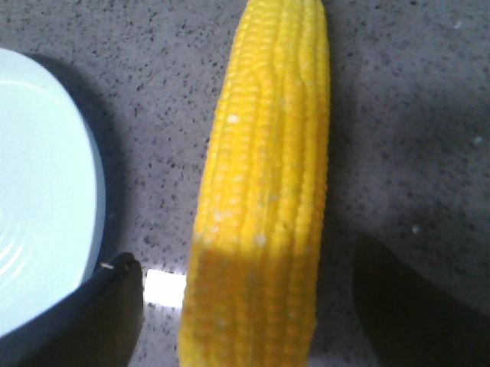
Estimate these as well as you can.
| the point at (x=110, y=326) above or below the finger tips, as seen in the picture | Below. |
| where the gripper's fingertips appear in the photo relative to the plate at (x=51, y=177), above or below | Below. |
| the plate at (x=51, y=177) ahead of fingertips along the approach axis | 9.3 cm. |
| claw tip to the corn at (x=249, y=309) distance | 1.3 cm. |
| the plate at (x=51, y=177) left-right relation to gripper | Left. |
